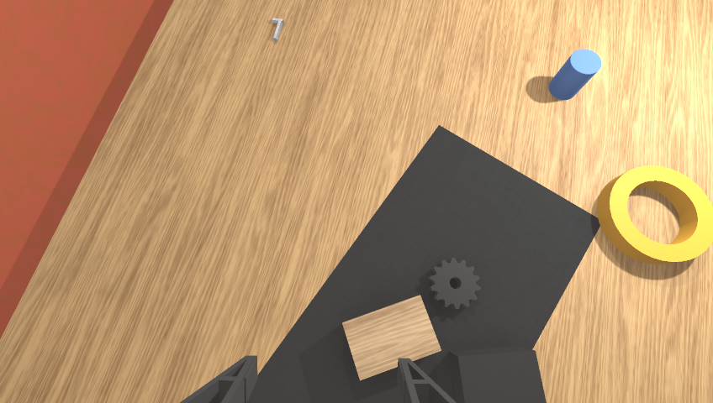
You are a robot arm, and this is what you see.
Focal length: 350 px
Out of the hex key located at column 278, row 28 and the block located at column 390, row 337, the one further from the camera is the hex key.
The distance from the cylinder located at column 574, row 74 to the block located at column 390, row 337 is 0.383 meters.
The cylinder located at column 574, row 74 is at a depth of 0.428 meters.
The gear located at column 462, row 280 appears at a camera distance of 0.396 meters.
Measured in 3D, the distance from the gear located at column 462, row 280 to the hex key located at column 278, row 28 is 0.441 meters.
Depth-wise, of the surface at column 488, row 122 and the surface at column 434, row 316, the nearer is the surface at column 434, row 316.
